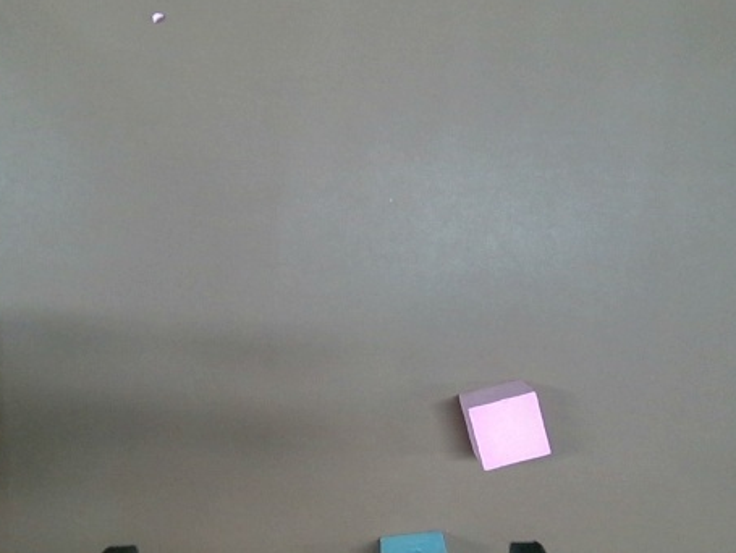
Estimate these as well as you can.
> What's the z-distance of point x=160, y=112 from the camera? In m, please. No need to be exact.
0.60m.
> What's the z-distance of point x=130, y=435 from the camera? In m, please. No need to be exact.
0.60m.
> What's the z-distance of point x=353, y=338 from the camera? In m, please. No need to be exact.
0.60m.
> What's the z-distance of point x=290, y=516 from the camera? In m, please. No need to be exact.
0.60m.
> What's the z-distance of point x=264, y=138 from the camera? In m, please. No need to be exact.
0.60m.
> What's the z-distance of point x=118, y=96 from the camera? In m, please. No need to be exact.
0.60m.
